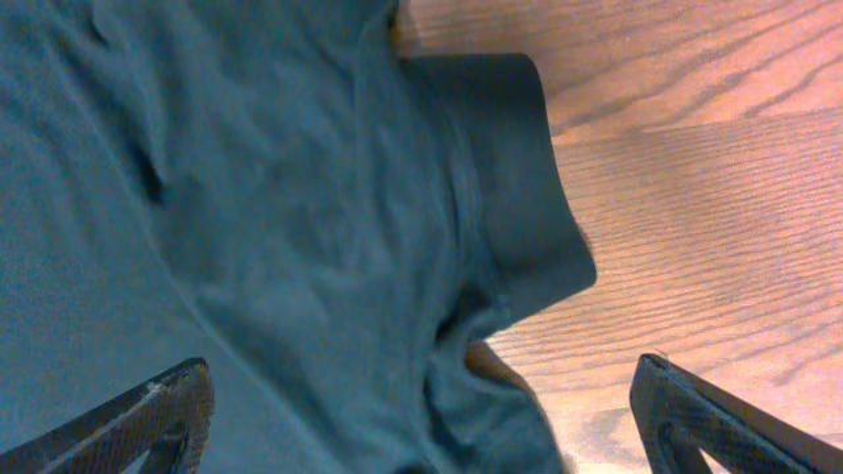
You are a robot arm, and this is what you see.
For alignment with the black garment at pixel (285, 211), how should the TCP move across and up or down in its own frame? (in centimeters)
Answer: 8.7 centimeters to the left, 3.0 centimeters down
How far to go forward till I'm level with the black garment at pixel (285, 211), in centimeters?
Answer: around 18.5 centimeters
